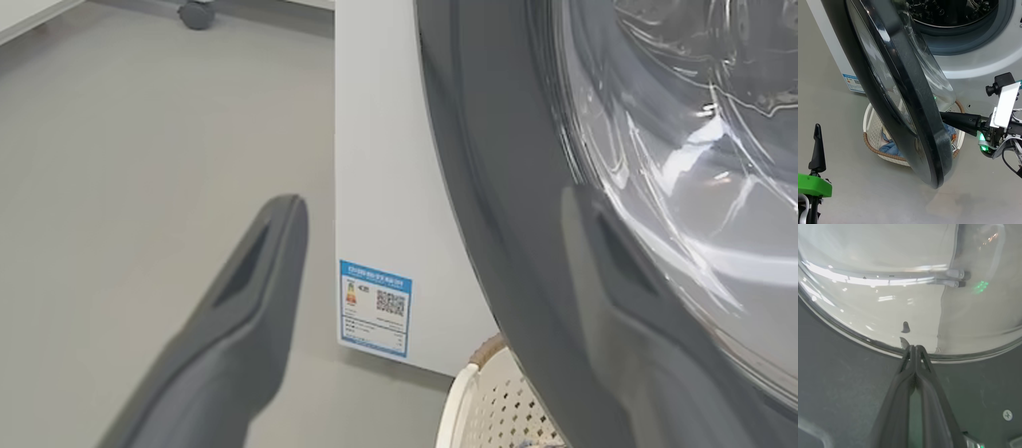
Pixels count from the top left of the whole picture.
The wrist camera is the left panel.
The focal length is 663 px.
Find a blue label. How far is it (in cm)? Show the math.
Position in the image: (375, 305)
Opposite edges: (339, 307), (409, 313)
Span in the image = sqrt((409 - 339)**2 + (313 - 307)**2) = 70 px
Actual span ~ 6.4 cm
Depth = focal length * actual span / span in the image = 663 * 6.4 / 70 = 60.6 cm
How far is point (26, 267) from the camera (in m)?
0.696
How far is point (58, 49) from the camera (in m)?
1.104
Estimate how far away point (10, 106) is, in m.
0.946
